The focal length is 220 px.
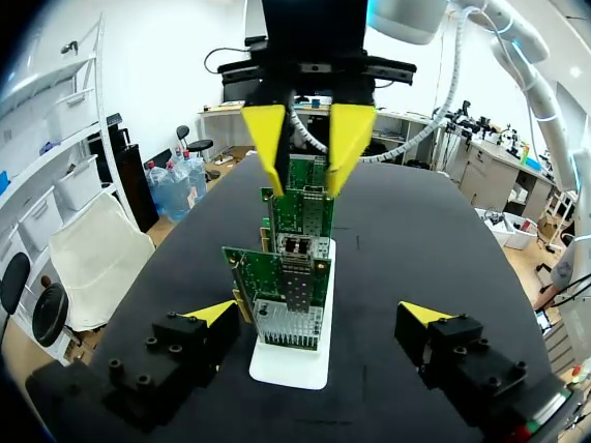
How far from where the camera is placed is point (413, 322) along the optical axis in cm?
8.1

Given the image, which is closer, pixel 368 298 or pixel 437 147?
pixel 368 298

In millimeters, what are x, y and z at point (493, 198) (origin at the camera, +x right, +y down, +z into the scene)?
(1751, -223, 1341)

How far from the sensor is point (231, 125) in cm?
307.9

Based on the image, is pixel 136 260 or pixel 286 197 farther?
pixel 136 260

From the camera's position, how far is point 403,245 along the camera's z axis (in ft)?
1.121

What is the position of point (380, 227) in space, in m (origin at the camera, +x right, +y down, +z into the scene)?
(0.157, 0.010, 0.384)

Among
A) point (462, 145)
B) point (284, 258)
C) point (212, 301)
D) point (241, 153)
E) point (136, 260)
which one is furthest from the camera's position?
point (241, 153)

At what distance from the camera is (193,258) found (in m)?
0.324

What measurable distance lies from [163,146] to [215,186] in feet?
6.731

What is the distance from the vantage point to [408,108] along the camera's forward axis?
2.287 meters

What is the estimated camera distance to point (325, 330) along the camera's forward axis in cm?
22.4

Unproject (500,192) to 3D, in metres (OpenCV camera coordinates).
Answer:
(1.805, -0.279, 1.280)

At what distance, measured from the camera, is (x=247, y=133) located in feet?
10.149

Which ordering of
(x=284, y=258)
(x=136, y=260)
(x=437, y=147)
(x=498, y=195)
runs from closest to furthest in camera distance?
(x=284, y=258)
(x=136, y=260)
(x=498, y=195)
(x=437, y=147)

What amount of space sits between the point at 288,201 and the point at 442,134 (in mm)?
2707

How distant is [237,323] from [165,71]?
263.5 centimetres

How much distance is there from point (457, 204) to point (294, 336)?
537mm

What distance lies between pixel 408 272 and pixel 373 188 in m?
0.269

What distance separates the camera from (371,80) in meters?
0.127

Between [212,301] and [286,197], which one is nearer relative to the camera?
[286,197]

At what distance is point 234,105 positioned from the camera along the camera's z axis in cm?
262.2

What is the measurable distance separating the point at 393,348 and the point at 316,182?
0.709 ft
